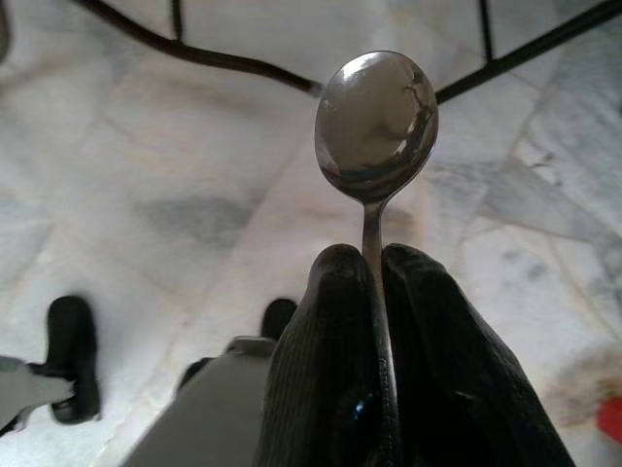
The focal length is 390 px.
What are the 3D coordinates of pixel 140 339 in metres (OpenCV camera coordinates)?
(-0.276, 0.181, 0.640)

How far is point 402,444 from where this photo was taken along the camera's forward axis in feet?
0.204

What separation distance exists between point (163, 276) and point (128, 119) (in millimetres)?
280

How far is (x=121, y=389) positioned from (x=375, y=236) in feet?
2.196

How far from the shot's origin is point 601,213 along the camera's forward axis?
673mm

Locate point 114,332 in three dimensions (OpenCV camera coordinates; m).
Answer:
(-0.319, 0.170, 0.640)

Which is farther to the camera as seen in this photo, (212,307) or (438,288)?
(212,307)

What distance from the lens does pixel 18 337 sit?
0.638 meters

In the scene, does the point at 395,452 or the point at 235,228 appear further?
the point at 235,228

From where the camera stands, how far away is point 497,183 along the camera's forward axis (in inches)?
26.63

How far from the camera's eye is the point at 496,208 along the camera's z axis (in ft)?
2.205

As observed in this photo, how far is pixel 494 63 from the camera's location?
51.1cm

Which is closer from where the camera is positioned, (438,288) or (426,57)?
(438,288)

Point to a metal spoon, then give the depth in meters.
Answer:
[376,122], 0.116 meters

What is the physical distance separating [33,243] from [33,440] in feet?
1.026

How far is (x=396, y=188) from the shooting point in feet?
0.392

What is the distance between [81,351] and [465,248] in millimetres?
641

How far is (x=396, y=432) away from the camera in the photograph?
62 millimetres
